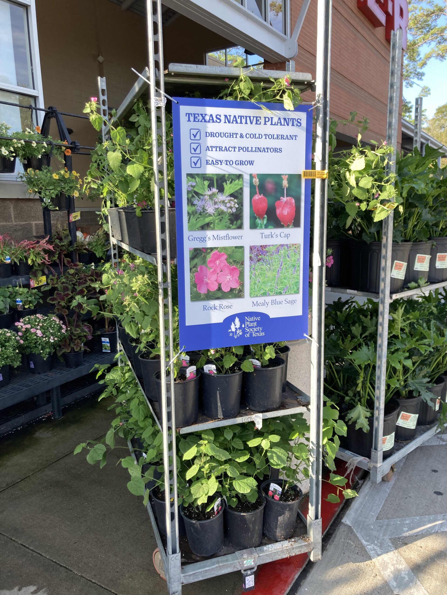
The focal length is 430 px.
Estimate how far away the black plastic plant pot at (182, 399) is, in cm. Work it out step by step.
Edges: (155, 373), (195, 421)
Real span ~ 25.9 cm
Span in pixels = sqrt((195 - 155)**2 + (421 - 373)**2) = 62 px
Distance from the camera = focal length * real span / span in pixels = 430 * 25.9 / 62 = 179.6 cm
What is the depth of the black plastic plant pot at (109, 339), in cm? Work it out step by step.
Edges: (114, 329), (114, 352)
Real span ~ 21.8 cm
Span in pixels = 352 - 329 = 23 px
Distance from the camera = focal length * real span / span in pixels = 430 * 21.8 / 23 = 407.6 cm
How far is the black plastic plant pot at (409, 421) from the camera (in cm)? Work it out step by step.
Edges: (409, 397), (406, 440)
Real span ~ 27.9 cm
Span in pixels = sqrt((409 - 406)**2 + (440 - 397)**2) = 43 px
Distance from the camera = focal length * real span / span in pixels = 430 * 27.9 / 43 = 279.0 cm
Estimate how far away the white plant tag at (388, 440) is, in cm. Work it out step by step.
Edges: (394, 431), (383, 451)
Real span ~ 13.4 cm
Span in pixels = sqrt((394 - 383)**2 + (451 - 431)**2) = 23 px
Distance from the camera = focal length * real span / span in pixels = 430 * 13.4 / 23 = 250.5 cm
